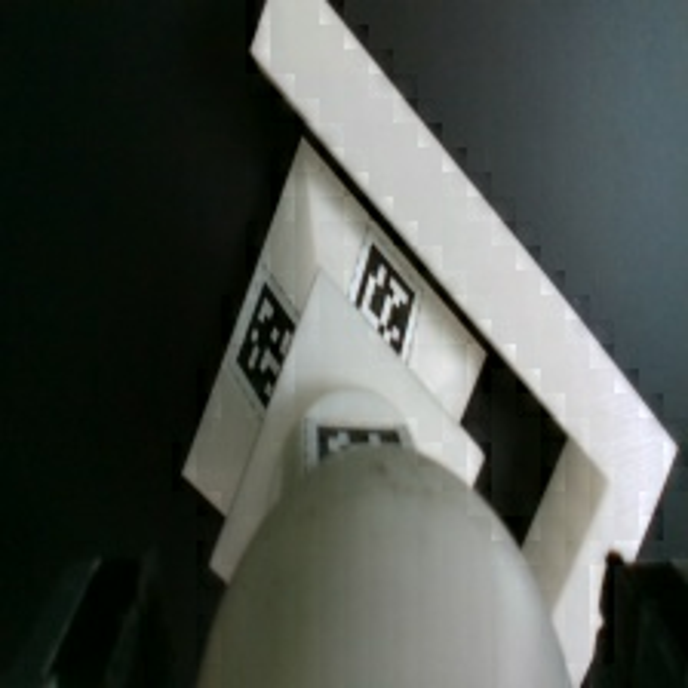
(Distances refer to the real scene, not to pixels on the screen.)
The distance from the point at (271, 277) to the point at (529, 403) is 110 mm.
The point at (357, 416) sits 119 mm from the camera.
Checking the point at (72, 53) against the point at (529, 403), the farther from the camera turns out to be the point at (529, 403).
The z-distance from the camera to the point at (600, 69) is 190 mm.
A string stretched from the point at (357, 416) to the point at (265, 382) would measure 65 mm.
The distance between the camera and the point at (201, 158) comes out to 182 mm.
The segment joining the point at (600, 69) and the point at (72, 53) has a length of 198 mm.
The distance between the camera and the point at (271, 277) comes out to 177 mm.
